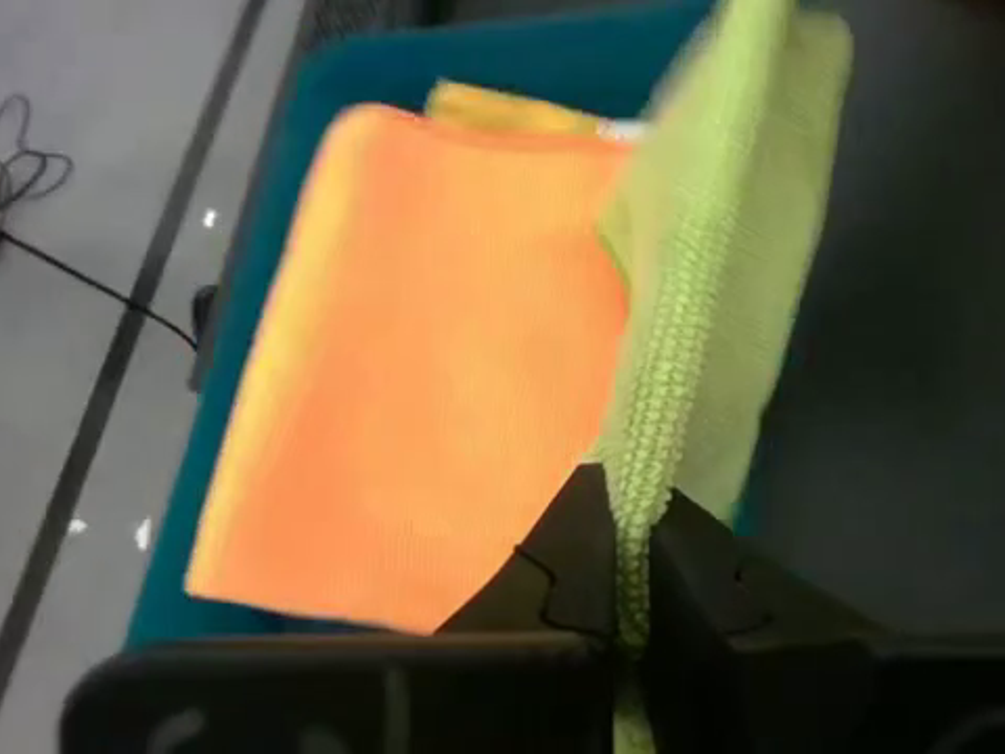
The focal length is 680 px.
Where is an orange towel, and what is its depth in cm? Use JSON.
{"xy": [430, 375], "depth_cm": 22.9}
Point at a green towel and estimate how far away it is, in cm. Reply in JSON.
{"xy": [712, 218], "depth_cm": 9.8}
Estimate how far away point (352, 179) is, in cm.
24.6
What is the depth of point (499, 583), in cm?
6.7
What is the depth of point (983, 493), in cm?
21.8
